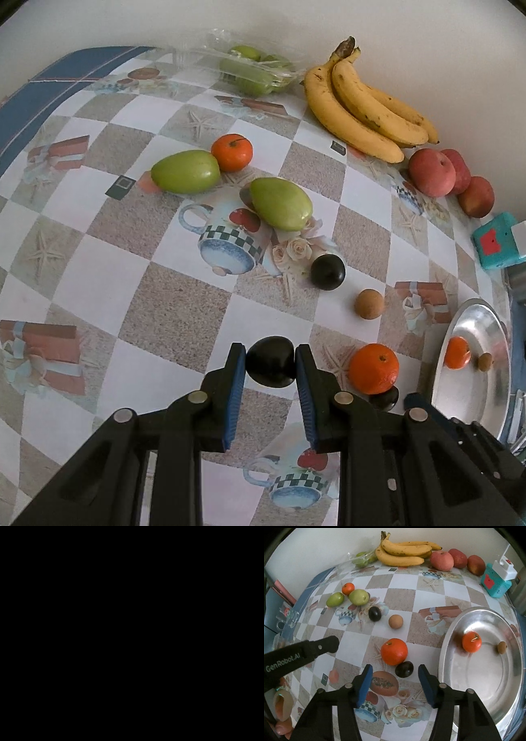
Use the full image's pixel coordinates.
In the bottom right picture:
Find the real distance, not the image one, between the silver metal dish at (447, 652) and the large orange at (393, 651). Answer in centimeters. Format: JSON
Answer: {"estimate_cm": 7.5}
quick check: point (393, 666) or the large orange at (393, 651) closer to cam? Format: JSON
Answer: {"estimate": "large orange at (393, 651)"}
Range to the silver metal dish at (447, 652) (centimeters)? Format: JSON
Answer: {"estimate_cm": 12.6}
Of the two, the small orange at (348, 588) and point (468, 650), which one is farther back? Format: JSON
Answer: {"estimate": "small orange at (348, 588)"}
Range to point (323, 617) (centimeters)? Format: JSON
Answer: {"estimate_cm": 23.7}
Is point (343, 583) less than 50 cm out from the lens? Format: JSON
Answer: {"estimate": true}
